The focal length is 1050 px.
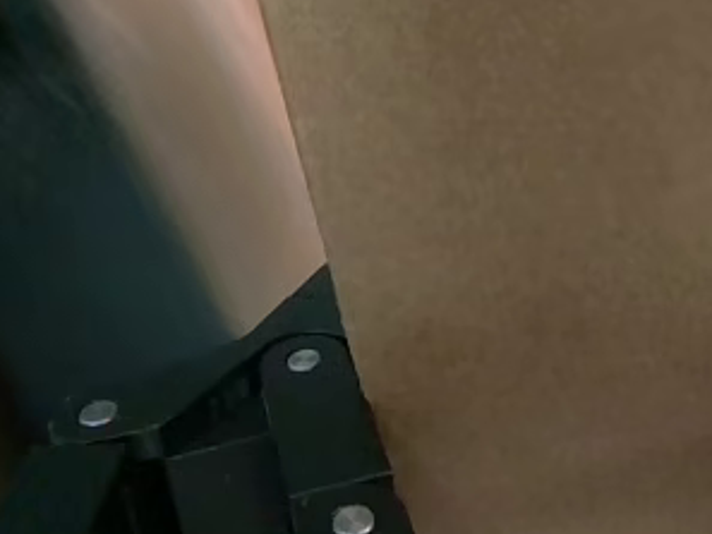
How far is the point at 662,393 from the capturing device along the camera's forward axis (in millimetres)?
116

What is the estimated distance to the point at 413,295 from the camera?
114 mm

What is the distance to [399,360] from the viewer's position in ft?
0.388

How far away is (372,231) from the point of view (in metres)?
0.110

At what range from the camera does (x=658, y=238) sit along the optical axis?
0.347ft
